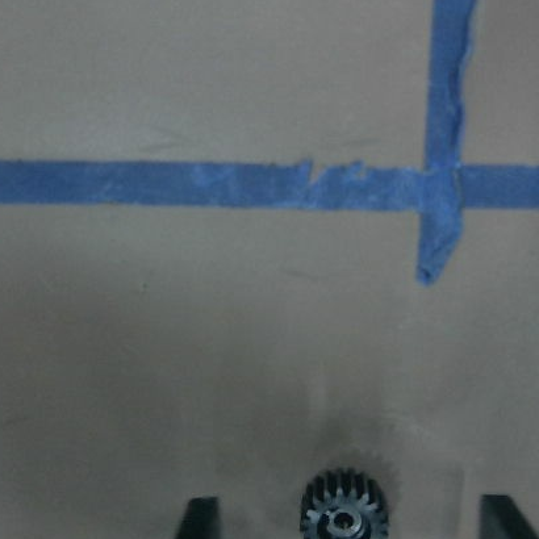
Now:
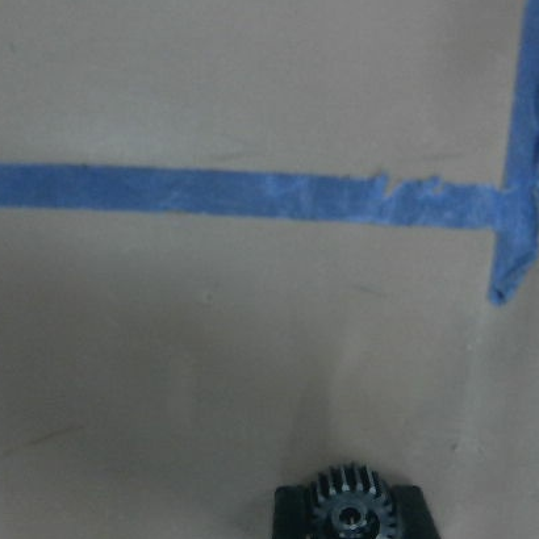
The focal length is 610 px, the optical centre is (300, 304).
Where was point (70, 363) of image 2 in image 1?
[14, 355]
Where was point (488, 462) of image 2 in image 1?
[427, 441]
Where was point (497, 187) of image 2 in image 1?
[418, 169]
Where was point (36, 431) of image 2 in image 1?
out of view
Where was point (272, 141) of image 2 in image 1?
[199, 131]
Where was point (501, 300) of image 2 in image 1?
[428, 280]
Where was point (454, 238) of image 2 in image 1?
[379, 221]
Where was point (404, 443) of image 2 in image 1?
[343, 425]
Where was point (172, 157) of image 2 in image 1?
[104, 150]
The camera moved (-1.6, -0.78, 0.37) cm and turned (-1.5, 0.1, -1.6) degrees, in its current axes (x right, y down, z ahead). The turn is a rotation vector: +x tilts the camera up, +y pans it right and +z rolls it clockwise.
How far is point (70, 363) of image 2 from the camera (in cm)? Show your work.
Same point in image 1: (14, 355)
Lens distortion: small
Without the rotation = (14, 355) rotated by (1.5, -0.1, 1.6) degrees = (12, 331)
Shift in x = 12 - 70 = -58 px
Pixels from centre = 12 - 300 = -288 px
Depth = (focal length × move right - pixels from centre × move ahead) / shift = (610 × (-1.6) - (-288) × 0.37) / (-58) = (-976 - (-106.56)) / (-58) = -869.44 / (-58) = 15.0 cm
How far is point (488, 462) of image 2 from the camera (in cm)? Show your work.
Same point in image 1: (427, 441)
Lens distortion: small
Without the rotation = (427, 441) rotated by (1.5, -0.1, 1.6) degrees = (422, 428)
Shift in x = 422 - 488 = -66 px
Pixels from centre = 422 - 300 = 122 px
Depth = (focal length × move right - pixels from centre × move ahead) / shift = (610 × (-1.6) - 122 × 0.37) / (-66) = (-976 - 45.14) / (-66) = -1021.14 / (-66) = 15.5 cm
